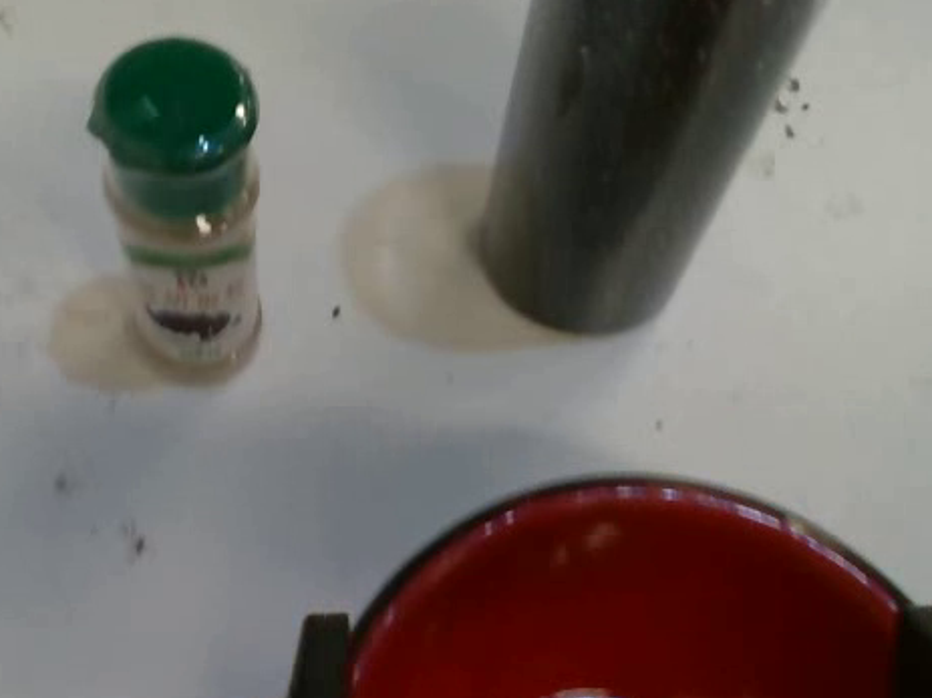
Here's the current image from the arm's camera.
Prompt: To shove the red bowl at <651, 582> toward the middle of the image, which side of it do you press on, left or right?
Options: left | right
Response: right

Prompt: As a diptych made by cutting this image in two, which panel omits the part of the red bowl at <651, 582>, right or left?
Options: right | left
Response: left

